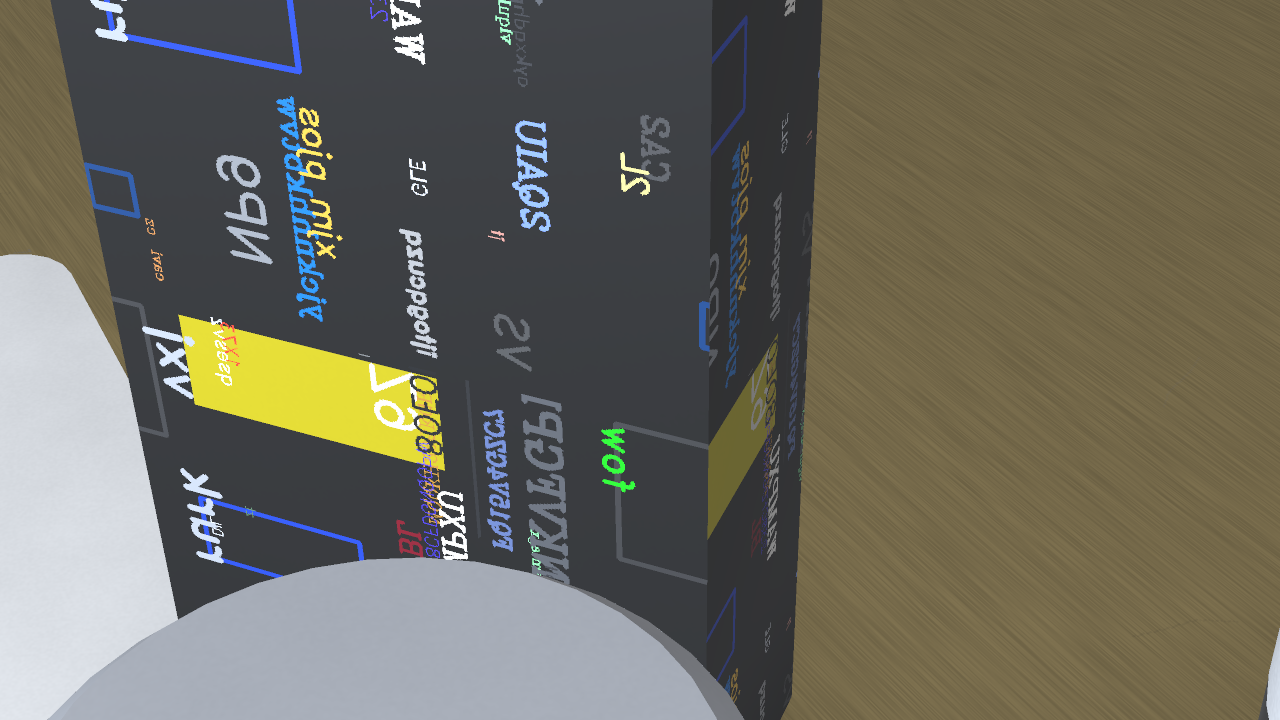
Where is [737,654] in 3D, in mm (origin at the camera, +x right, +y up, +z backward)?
(15, -44, -301)

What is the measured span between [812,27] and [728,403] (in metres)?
0.051

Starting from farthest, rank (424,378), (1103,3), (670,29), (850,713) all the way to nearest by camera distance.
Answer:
(1103,3) > (850,713) > (424,378) > (670,29)

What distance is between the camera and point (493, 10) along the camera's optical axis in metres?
0.236

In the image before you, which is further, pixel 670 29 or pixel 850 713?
pixel 850 713

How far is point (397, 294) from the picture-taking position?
0.881 feet

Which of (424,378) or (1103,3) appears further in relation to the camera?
(1103,3)

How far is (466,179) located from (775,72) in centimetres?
4.1

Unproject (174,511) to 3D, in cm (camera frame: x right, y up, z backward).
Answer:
(-7.2, -2.4, -31.4)

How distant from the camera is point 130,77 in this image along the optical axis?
0.265 meters

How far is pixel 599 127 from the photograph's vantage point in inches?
9.45

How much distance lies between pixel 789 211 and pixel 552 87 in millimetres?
48

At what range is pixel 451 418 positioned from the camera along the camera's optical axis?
10.94 inches

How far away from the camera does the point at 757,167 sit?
255 millimetres

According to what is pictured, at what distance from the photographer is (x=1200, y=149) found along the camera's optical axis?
490mm

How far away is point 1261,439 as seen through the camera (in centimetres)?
39.9

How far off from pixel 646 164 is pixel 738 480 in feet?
0.189

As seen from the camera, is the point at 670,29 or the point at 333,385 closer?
the point at 670,29

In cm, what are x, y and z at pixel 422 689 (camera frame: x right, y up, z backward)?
(-2.1, -3.2, -19.5)

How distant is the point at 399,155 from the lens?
10.03 inches

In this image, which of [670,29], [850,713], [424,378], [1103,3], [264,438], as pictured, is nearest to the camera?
[670,29]

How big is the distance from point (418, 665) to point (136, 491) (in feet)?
0.680

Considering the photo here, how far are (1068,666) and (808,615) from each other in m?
0.046
